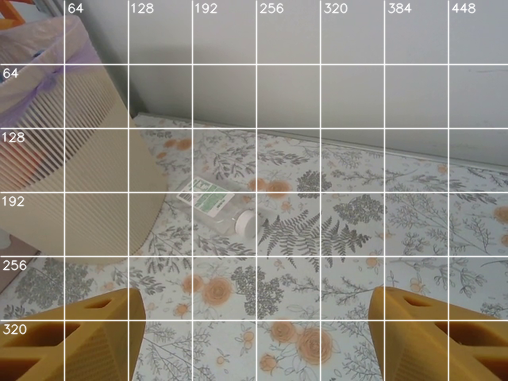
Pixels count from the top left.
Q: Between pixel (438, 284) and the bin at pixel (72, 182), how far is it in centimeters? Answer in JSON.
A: {"result_cm": 46.8}
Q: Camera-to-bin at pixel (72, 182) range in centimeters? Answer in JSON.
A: {"result_cm": 39.6}
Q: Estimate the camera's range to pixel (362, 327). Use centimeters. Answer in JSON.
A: {"result_cm": 35.8}
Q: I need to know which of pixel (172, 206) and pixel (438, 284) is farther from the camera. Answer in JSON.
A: {"result": "pixel (172, 206)"}
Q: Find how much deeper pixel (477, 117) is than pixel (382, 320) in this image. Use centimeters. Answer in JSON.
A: {"result_cm": 38.1}
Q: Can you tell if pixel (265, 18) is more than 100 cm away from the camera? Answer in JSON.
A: {"result": false}
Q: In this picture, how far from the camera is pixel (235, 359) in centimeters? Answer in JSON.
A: {"result_cm": 36.7}
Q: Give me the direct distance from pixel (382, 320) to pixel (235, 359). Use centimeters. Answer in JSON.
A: {"result_cm": 33.2}
